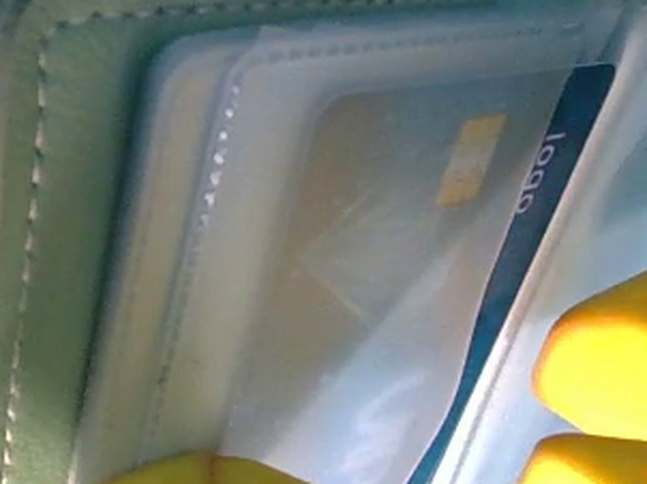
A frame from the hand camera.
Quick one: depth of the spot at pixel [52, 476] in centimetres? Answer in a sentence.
The image puts the spot at pixel [52, 476] at a depth of 8.3 centimeters.
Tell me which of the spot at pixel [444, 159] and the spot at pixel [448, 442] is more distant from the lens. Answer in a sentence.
Of the spot at pixel [444, 159] and the spot at pixel [448, 442], the one with the larger depth is the spot at pixel [448, 442].
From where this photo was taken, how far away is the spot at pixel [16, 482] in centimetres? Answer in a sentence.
The spot at pixel [16, 482] appears at a camera distance of 8.1 centimeters.
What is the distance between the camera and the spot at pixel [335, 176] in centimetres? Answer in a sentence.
Along the camera's viewing axis, the spot at pixel [335, 176] is 8.5 centimeters out.
